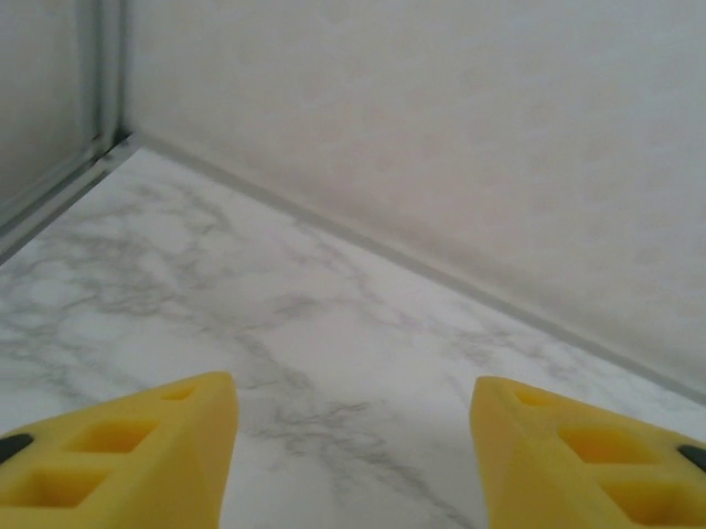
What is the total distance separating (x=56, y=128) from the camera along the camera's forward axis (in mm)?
393

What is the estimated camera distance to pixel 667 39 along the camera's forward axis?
314 mm

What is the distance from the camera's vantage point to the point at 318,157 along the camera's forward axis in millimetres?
450

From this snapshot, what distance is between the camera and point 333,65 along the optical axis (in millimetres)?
382

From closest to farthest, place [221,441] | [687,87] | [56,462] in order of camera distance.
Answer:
[56,462] → [221,441] → [687,87]

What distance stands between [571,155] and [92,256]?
417 mm

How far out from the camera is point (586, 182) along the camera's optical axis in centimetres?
40.2

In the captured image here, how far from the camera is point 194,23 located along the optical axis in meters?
0.385

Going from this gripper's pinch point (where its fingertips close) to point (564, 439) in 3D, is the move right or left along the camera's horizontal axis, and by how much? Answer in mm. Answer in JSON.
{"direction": "right", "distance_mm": 33}

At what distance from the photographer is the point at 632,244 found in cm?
43.7

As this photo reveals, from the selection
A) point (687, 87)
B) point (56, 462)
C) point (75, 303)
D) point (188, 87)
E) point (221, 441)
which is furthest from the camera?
point (188, 87)

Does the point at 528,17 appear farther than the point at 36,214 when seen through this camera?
No

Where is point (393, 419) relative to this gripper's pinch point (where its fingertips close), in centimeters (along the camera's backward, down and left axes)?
(-25.3, 9.7, -3.3)

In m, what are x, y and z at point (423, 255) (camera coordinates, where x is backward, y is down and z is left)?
(-0.504, -0.009, -0.083)

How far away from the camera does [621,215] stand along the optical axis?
0.417 metres

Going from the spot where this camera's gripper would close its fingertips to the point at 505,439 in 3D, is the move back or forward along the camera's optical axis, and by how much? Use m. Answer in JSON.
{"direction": "back", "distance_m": 0.019}

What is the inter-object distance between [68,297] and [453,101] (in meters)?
0.346

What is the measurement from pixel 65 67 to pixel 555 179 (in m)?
0.455

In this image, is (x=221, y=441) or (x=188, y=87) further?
(x=188, y=87)

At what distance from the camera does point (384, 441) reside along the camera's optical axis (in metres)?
0.332

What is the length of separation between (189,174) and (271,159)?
0.087 metres

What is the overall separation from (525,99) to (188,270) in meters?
0.320

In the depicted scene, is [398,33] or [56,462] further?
[398,33]

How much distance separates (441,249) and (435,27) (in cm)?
23.5

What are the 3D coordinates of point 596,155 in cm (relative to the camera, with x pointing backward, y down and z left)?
(-38.3, -9.6, -21.9)

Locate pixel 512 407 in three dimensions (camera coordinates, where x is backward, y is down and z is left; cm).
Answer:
(-7.6, 2.6, -2.8)

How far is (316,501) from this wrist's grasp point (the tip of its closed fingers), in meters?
0.232
